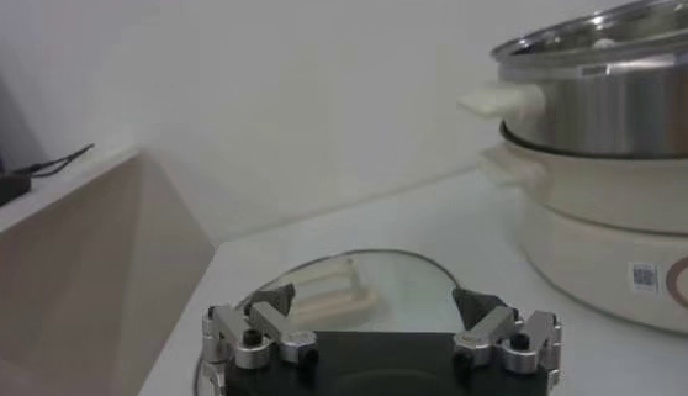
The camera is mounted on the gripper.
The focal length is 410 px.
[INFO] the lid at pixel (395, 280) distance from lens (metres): 0.458
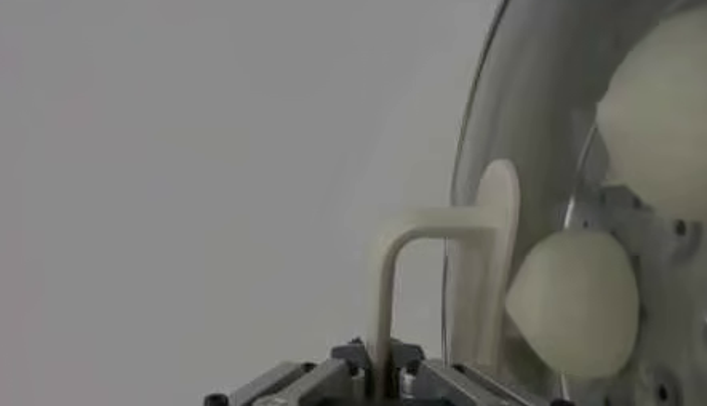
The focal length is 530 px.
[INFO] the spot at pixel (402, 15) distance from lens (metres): 0.489
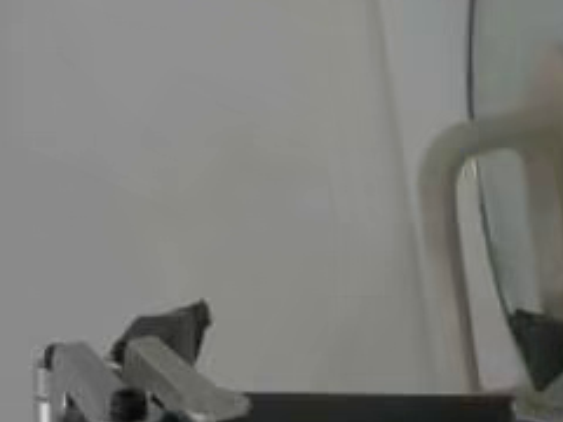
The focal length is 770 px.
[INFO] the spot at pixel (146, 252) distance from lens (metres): 0.514
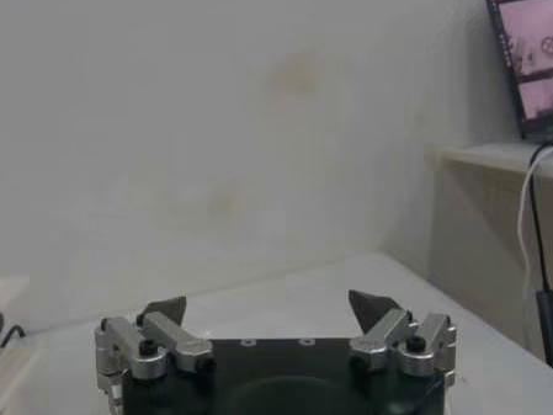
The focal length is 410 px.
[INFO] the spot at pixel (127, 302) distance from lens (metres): 0.654
